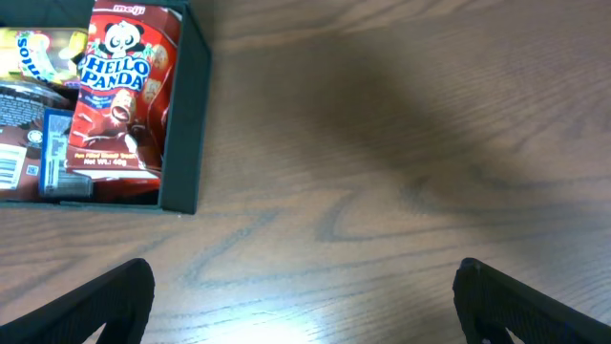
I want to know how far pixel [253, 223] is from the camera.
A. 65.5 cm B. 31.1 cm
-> B.
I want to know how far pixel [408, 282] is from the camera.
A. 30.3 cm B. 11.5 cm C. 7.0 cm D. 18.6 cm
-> A.
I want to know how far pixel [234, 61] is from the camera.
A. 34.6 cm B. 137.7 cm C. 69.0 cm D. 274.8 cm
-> A.
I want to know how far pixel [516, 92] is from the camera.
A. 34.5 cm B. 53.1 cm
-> A.
